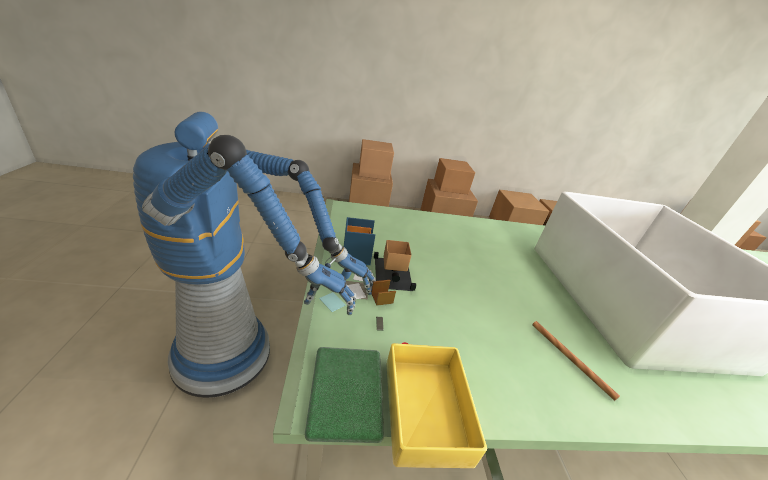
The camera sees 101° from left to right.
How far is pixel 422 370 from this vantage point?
55.75 inches

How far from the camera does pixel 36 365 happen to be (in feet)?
6.415

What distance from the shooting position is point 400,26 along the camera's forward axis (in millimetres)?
3465

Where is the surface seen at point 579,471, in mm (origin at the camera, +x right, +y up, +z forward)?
(1185, -1403, 1939)

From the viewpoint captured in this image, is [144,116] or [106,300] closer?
[106,300]

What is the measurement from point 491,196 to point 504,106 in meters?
1.226

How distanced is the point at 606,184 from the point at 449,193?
248.5 centimetres

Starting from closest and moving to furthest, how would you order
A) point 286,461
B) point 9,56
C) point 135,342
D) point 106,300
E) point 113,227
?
point 286,461 → point 135,342 → point 106,300 → point 113,227 → point 9,56

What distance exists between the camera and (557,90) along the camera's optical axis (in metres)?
3.900

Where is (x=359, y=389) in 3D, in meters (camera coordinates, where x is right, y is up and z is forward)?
(-0.096, -0.587, 1.256)

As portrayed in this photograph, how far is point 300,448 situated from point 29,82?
4888 mm

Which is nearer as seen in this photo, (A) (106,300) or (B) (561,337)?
(B) (561,337)

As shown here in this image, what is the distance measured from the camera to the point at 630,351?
1.629m

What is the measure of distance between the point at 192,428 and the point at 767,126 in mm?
4919

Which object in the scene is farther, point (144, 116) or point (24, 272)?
point (144, 116)

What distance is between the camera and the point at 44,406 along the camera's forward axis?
1.777 meters

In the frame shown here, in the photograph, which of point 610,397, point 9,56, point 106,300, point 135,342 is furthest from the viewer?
point 9,56

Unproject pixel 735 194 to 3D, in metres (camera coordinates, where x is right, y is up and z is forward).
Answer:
(3.215, 0.416, 2.926)

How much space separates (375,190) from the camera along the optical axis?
3893 mm

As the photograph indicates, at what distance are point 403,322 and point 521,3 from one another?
3689 millimetres

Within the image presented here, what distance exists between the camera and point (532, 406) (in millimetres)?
1370

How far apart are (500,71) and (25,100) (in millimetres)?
5489

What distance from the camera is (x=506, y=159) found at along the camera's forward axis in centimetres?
434.4
